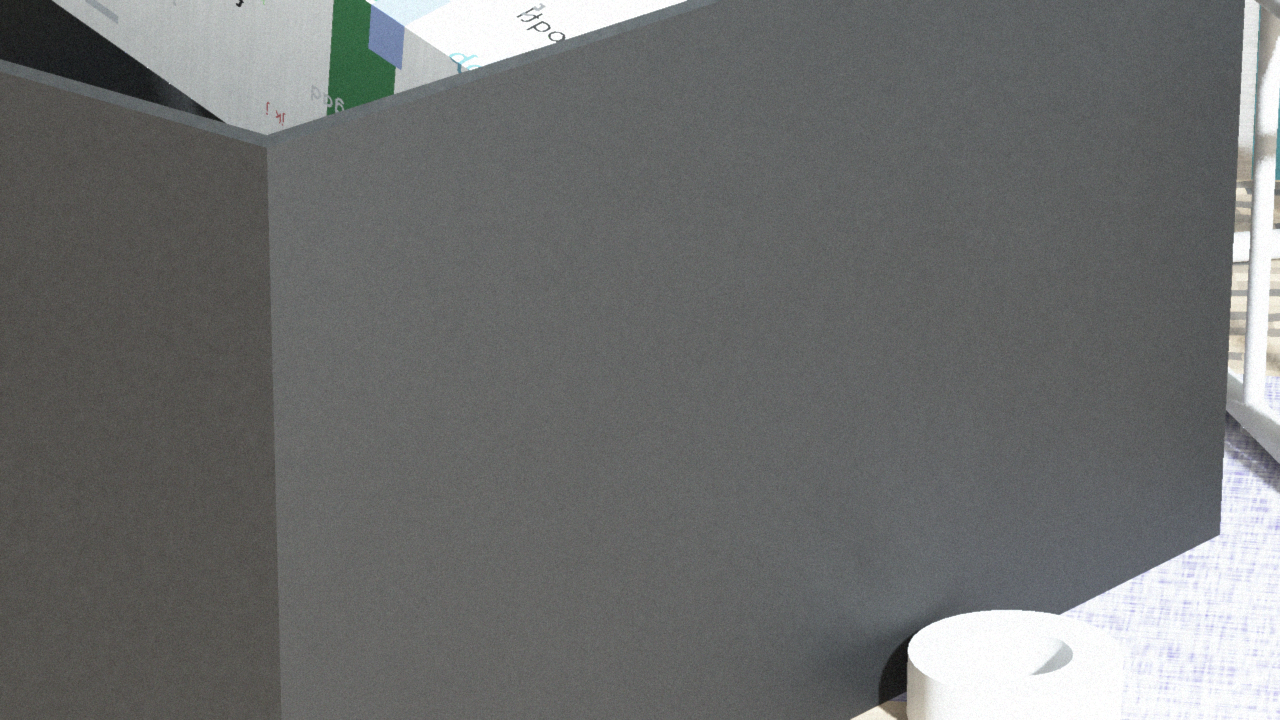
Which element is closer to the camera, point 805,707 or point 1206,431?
point 805,707

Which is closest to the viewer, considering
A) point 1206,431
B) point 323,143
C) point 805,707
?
point 323,143

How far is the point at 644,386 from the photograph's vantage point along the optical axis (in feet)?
4.115

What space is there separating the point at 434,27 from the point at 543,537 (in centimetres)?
13.2

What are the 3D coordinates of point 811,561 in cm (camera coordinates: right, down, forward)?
(4.7, 5.5, 132.8)

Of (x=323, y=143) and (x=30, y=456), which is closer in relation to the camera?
(x=323, y=143)

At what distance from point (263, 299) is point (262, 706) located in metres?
0.105

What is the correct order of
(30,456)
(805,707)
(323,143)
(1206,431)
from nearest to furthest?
(323,143), (30,456), (805,707), (1206,431)

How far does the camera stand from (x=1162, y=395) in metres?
1.443

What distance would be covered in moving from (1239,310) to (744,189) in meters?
0.448

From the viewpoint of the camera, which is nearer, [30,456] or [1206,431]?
[30,456]

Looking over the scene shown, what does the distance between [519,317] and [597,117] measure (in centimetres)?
5.4

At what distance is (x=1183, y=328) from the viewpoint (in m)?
1.444

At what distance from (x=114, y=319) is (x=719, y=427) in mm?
182

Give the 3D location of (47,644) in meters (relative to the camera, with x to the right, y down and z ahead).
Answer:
(-0.149, 0.071, 1.230)

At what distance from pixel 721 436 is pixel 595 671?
7.1 cm

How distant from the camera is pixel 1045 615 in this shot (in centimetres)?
138.0

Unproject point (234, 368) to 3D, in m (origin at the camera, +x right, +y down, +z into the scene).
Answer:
(-0.096, 0.002, 1.155)

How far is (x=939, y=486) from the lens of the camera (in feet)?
4.482

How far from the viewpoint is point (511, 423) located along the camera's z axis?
1217 millimetres

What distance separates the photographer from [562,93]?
1.203 meters

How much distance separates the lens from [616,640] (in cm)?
127.0

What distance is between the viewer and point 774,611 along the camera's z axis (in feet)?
4.331
